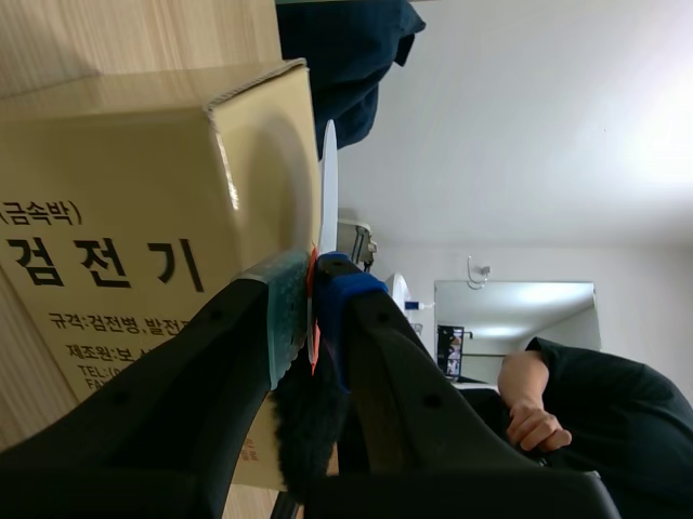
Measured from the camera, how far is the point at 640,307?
2.104 meters

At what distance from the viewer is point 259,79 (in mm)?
148

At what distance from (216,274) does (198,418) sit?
7.0 centimetres

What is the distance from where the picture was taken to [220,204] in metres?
0.124

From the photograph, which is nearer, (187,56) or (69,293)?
(69,293)

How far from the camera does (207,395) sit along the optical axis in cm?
7.6

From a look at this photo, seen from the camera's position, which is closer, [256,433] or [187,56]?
[256,433]

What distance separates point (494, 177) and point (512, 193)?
0.148 m

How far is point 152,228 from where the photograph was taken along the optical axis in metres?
0.132

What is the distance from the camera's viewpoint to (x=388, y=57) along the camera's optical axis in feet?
1.736

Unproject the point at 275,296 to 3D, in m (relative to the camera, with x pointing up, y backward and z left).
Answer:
(-0.010, -0.104, 0.019)

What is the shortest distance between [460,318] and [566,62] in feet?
6.083

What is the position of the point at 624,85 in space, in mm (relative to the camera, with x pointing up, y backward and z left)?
(476, -1163, -754)

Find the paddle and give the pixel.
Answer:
(329, 184)

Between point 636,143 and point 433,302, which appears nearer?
point 636,143

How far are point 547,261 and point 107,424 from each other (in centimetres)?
248.5

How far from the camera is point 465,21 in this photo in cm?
102.8

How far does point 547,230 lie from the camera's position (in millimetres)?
2094
